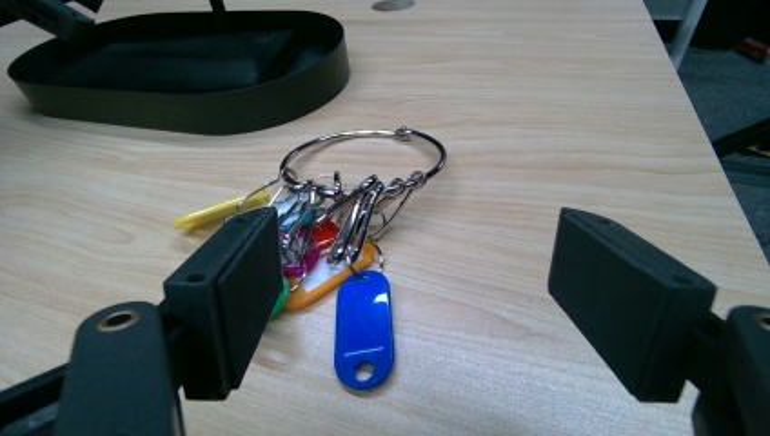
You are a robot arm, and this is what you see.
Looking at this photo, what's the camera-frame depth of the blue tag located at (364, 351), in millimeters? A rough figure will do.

137 mm

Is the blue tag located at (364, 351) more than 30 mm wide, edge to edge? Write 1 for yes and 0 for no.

0

